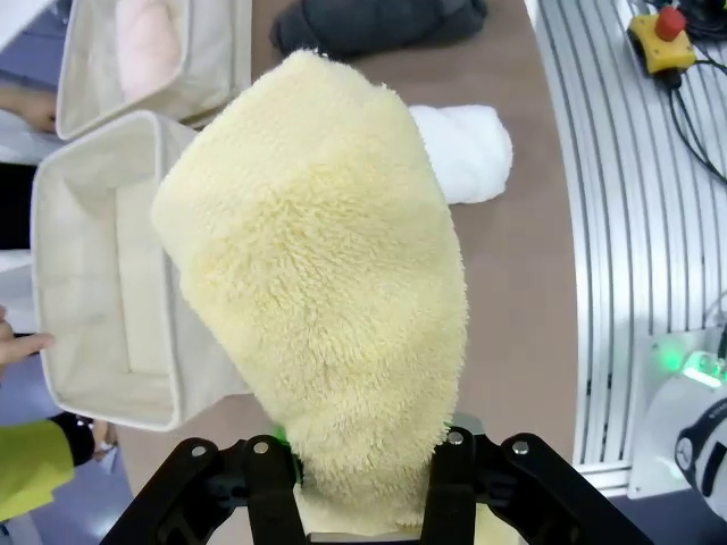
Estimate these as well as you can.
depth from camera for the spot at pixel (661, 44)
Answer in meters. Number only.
0.370
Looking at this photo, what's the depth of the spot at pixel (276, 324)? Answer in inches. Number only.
3.7
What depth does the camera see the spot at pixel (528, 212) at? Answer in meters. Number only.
0.355
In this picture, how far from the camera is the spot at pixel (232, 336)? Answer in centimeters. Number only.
9.6
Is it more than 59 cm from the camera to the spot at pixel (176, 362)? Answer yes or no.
No
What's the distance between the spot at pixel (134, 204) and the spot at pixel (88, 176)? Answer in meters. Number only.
0.077
